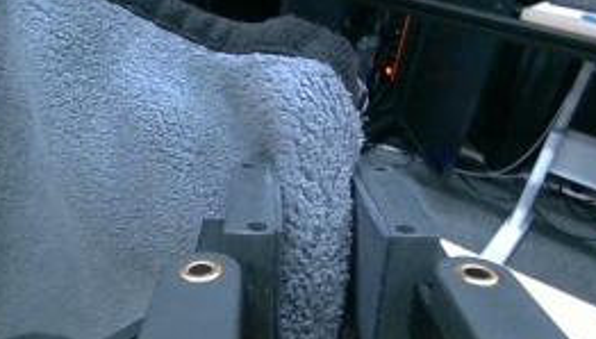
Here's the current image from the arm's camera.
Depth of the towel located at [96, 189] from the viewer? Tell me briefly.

Estimated at 13.9 cm.

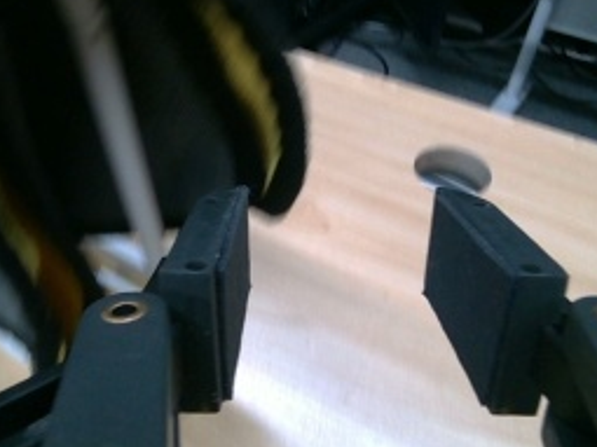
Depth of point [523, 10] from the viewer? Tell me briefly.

Estimated at 171.7 cm.

